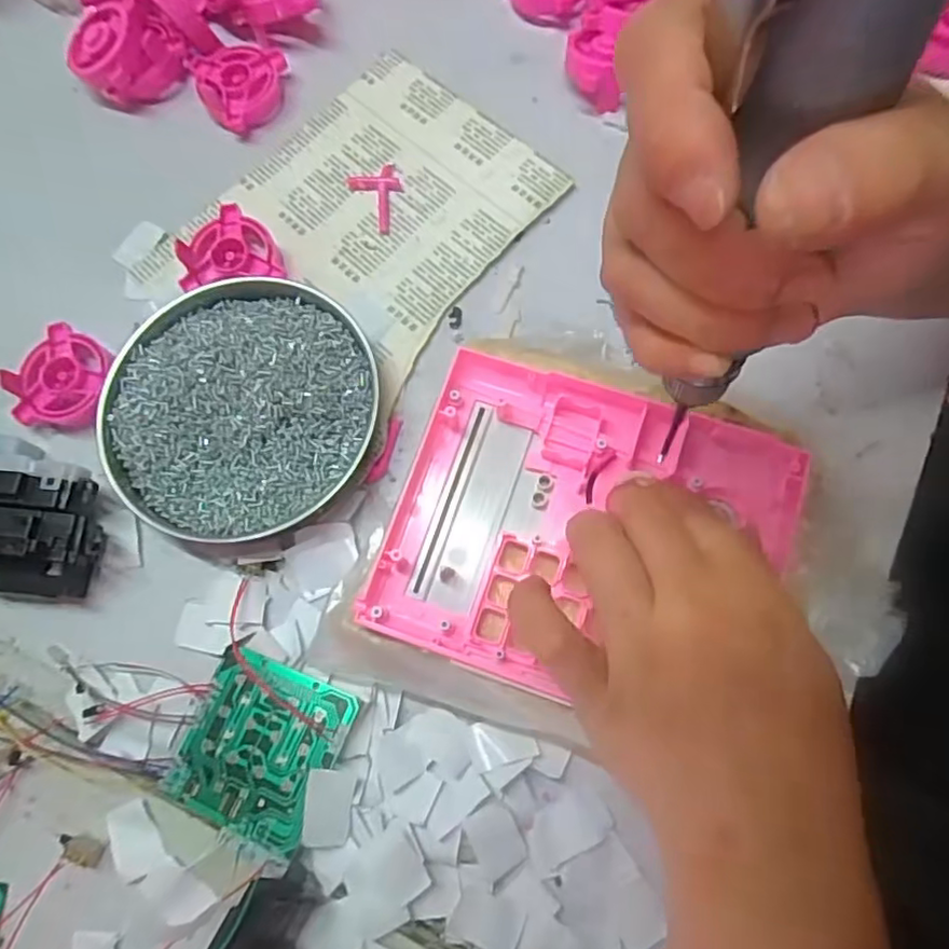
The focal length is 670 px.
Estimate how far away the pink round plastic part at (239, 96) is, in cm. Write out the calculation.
Opposite edges: (190, 73), (288, 73)
True span ~ 5.8 cm
Apparent span = 288 - 190 = 98 px
Distance from the camera = focal length * true span / apparent span = 670 * 5.8 / 98 = 39.7 cm
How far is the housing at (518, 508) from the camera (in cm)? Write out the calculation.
Opposite edges: (425, 427), (789, 562)
True span ~ 16.8 cm
Apparent span = sqrt((789 - 425)**2 + (562 - 427)**2) = 388 px
Distance from the camera = focal length * true span / apparent span = 670 * 16.8 / 388 = 29.0 cm
